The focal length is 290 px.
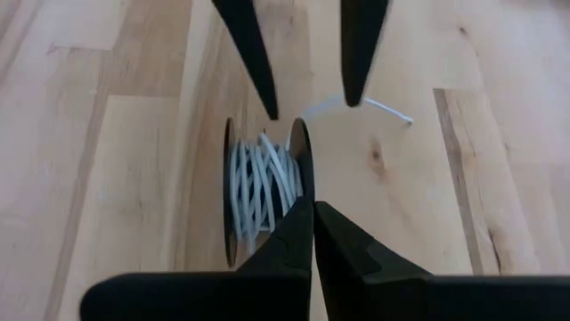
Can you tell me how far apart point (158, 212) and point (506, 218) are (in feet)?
0.695

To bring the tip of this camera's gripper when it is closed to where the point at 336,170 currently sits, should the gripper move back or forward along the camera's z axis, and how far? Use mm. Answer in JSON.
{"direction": "forward", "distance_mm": 71}

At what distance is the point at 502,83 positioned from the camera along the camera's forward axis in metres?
0.219

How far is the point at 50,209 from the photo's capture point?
0.154 metres

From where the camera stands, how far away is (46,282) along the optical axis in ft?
0.468

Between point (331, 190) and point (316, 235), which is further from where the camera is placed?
point (331, 190)

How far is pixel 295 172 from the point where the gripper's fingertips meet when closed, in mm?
34

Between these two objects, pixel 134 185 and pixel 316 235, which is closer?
pixel 316 235

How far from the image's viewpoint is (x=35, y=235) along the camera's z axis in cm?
14.9

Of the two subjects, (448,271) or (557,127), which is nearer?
(448,271)

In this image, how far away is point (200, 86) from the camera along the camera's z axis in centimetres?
19.0

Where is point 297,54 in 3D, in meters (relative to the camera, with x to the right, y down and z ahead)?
(0.008, -0.077, 0.207)

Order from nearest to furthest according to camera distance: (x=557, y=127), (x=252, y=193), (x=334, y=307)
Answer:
(x=334, y=307), (x=252, y=193), (x=557, y=127)

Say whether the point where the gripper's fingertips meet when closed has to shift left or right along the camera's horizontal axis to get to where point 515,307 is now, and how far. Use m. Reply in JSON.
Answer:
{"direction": "right", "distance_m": 0.018}

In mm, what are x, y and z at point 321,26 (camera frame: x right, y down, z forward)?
(27, -103, 219)

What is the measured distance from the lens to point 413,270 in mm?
57

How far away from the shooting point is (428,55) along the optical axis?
22.0 centimetres

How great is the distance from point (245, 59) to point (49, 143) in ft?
0.473

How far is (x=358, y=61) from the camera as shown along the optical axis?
0.339 feet

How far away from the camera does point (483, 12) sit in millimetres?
243

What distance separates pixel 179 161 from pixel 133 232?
0.150 ft

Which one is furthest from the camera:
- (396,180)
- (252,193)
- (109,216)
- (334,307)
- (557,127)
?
(557,127)

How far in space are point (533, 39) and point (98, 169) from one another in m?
0.340

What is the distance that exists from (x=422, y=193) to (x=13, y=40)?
281 millimetres

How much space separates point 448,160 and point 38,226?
24.5 centimetres

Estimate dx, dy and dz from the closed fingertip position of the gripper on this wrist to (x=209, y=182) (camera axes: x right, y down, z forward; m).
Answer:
(-0.056, -0.007, 0.060)

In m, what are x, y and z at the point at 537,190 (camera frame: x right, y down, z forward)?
(0.167, 0.019, 0.190)
